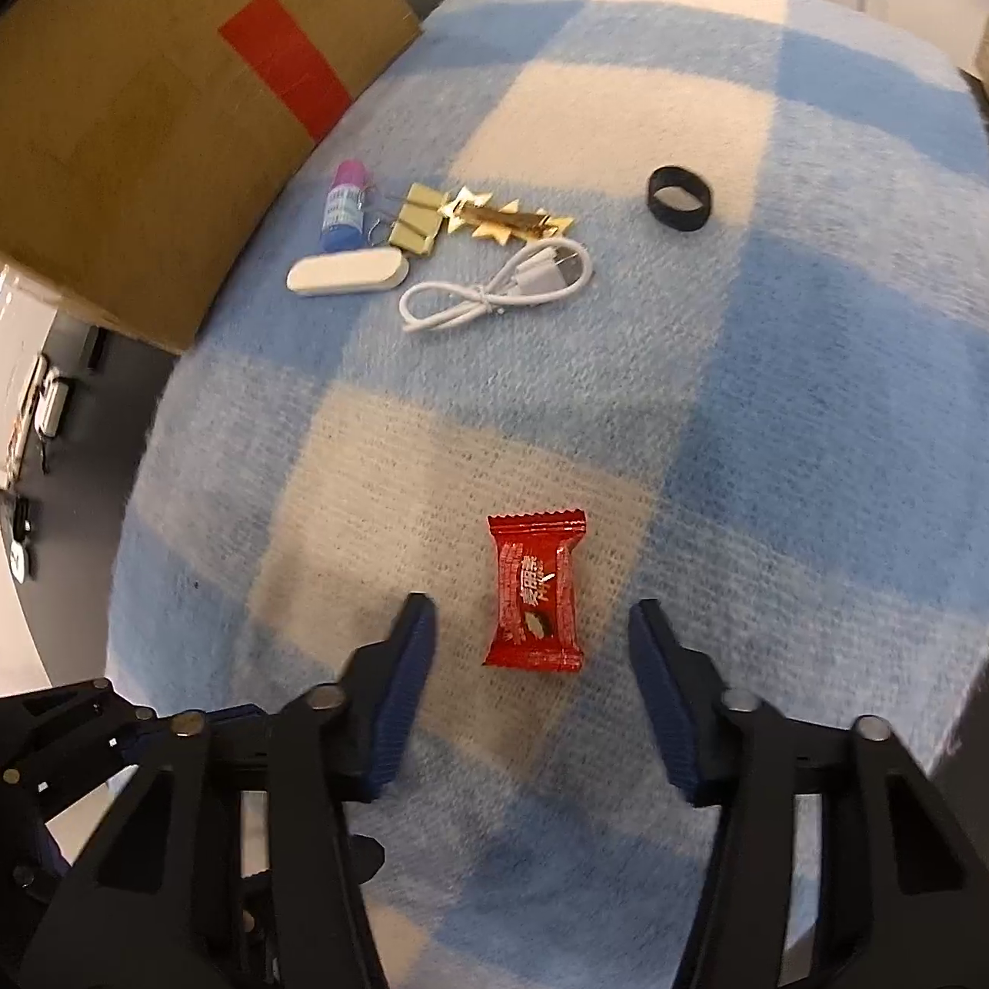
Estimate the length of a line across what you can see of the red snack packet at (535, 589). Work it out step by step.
Physical size: about 4.5 cm
Opposite edges: (533, 669), (537, 514)
Apparent size = sqrt((537 - 533)^2 + (669 - 514)^2) = 155 px
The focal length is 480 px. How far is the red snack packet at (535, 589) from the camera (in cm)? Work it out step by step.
Distance from the camera = focal length * physical size / apparent size = 480 * 4.5 / 155 = 13.9 cm
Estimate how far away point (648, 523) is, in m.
0.14
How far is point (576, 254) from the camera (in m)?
0.15
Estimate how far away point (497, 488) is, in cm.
15.1
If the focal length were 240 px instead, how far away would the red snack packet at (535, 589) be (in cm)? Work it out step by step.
Distance from the camera = focal length * physical size / apparent size = 240 * 4.5 / 155 = 7.0 cm
